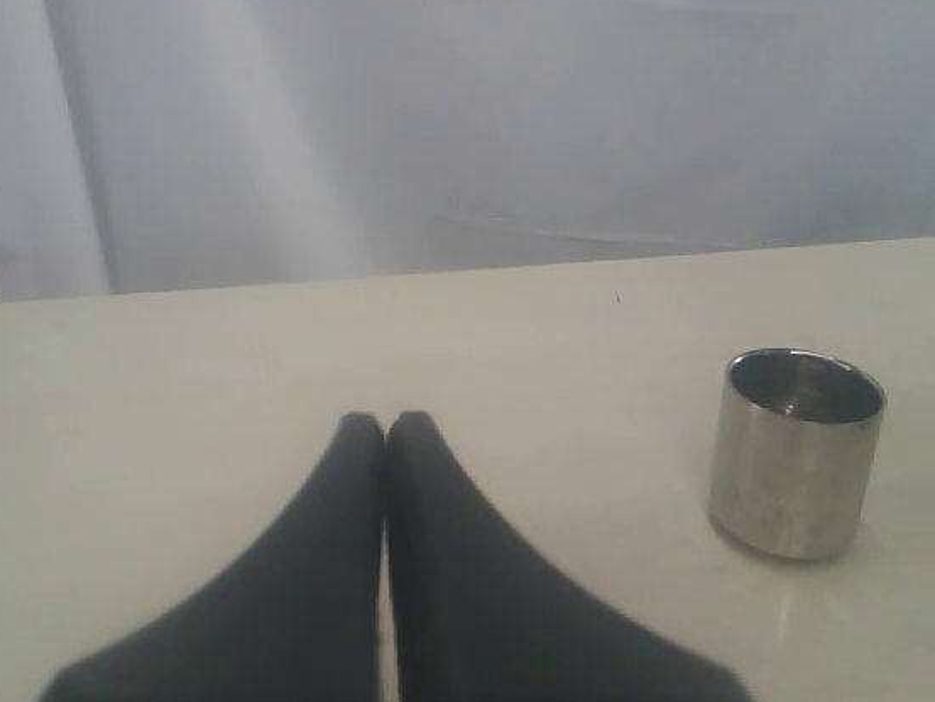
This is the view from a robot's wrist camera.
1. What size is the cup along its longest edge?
0.11 m
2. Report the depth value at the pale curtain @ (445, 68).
0.84 m
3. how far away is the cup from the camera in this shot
0.40 m
